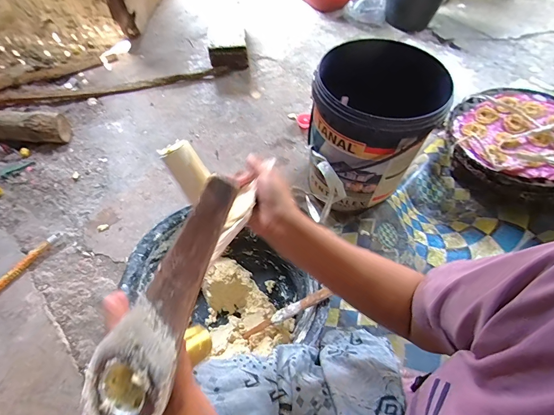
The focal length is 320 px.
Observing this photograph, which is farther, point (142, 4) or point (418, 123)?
point (142, 4)

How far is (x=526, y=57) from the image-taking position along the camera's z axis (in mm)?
1419

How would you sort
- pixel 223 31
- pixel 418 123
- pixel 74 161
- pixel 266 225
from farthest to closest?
pixel 223 31
pixel 74 161
pixel 418 123
pixel 266 225

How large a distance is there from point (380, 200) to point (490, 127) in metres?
0.47

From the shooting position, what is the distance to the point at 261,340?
2.229ft

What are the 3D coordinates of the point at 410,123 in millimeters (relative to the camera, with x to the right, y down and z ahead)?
(269, -168, 651)

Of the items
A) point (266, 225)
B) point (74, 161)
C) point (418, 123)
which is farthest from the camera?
point (74, 161)

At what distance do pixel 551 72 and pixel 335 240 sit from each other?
1550 millimetres

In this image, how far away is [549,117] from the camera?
1007 millimetres

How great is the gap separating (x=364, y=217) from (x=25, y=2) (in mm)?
1717

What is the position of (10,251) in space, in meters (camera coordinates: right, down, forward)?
(-0.736, 0.123, 0.870)

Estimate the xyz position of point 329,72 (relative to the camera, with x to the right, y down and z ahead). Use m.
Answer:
(0.145, -0.377, 0.905)

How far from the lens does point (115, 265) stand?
2.820 ft

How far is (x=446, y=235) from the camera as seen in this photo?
932 mm

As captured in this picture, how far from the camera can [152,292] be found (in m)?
0.21

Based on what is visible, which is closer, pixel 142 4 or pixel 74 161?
pixel 74 161

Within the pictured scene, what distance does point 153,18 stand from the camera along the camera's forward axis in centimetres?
158.6

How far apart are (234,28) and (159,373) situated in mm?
1480

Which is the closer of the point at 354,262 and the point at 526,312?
the point at 526,312

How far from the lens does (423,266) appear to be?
0.88 m

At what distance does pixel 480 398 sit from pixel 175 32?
1733mm

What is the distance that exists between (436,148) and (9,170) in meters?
1.43

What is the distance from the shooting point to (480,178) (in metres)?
0.96
